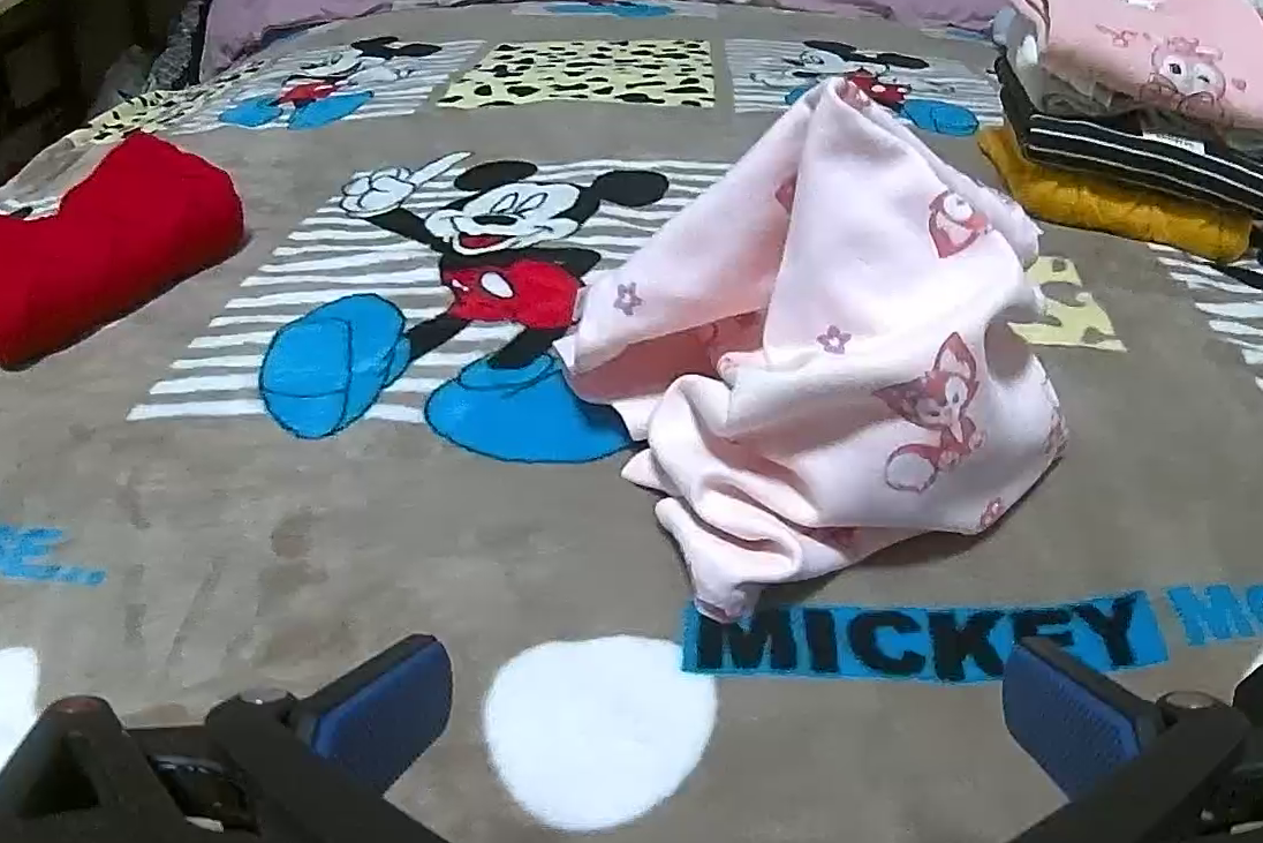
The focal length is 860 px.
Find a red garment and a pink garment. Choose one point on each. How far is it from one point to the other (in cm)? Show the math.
Red garment: pixel (159, 211), depth ≈ 42.9 cm
Pink garment: pixel (825, 377), depth ≈ 25.8 cm
Difference across the image ≈ 40.0 cm
Depth difference = 42.9 - 25.8 = 17.1 cm
Straight-line distance = √(difference across the image² + depth difference²) = √(40.0² + 17.1²) = 43.5 cm
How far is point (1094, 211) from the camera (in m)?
0.543
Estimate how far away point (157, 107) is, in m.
0.800
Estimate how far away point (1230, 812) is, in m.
0.075
